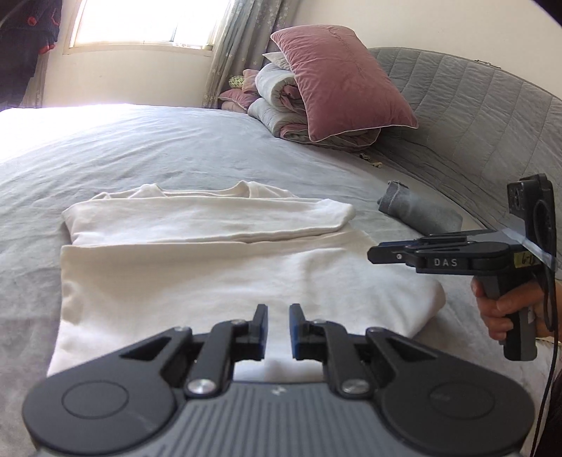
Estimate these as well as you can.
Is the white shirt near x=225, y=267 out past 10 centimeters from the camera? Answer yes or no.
yes

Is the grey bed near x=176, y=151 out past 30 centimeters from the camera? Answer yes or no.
yes

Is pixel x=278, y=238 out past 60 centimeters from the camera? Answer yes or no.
no

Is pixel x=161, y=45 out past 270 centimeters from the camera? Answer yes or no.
no

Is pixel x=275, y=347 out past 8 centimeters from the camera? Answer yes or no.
yes

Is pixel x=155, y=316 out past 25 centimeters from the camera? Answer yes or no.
no

